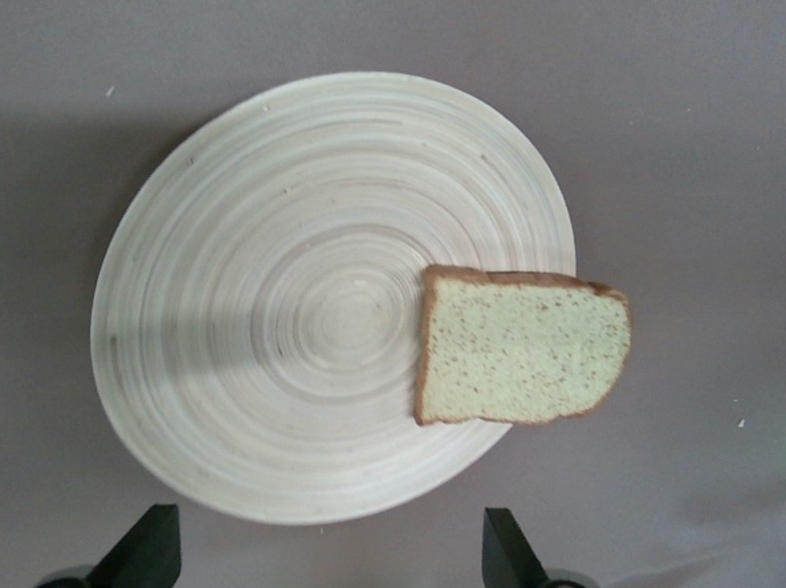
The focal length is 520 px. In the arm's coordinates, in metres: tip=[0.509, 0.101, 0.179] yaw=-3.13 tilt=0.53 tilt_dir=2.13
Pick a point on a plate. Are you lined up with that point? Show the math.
Plate: at (257, 311)
Going straight down, the gripper lands at: (262, 290)
Gap right in the picture ≈ -0.004 m
Gap up in the picture ≈ -0.013 m
Picture right, in the arm's axes = (cos(yaw), sin(yaw)) = (cos(-3.13), sin(-3.13)) = (-1.000, -0.012)
Picture up, in the arm's axes = (-sin(yaw), cos(yaw)) = (0.012, -1.000)
Move = gap right × picture right + gap up × picture up = -0.004 × (-1.000, -0.012) + (-0.013) × (0.012, -1.000) = (0.004, 0.013) m
Goal = tip + move = (0.509, 0.101) + (0.004, 0.013) = (0.513, 0.114) m
Distance to move = √(0.004² + 0.013²) = 0.014 m
Lined up (within 0.02 m)? 0.014 < 0.02, so yes
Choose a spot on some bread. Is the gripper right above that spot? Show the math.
Bread: at (522, 347)
Going straight down, the gripper lands at: (262, 290)
Gap right in the picture ≈ 0.161 m
Gap up in the picture ≈ -0.053 m
Picture right, in the arm's axes = (cos(yaw), sin(yaw)) = (cos(-3.13), sin(-3.13)) = (-1.000, -0.012)
Picture up, in the arm's axes = (-sin(yaw), cos(yaw)) = (0.012, -1.000)
Move = gap right × picture right + gap up × picture up = 0.161 × (-1.000, -0.012) + (-0.053) × (0.012, -1.000) = (-0.162, 0.051) m
Goal = tip + move = (0.509, 0.101) + (-0.162, 0.051) = (0.347, 0.152) m
Distance to move = √((-0.162)² + 0.051²) = 0.170 m
Lined up (within 0.02 m)? 0.170 ≥ 0.02, so no
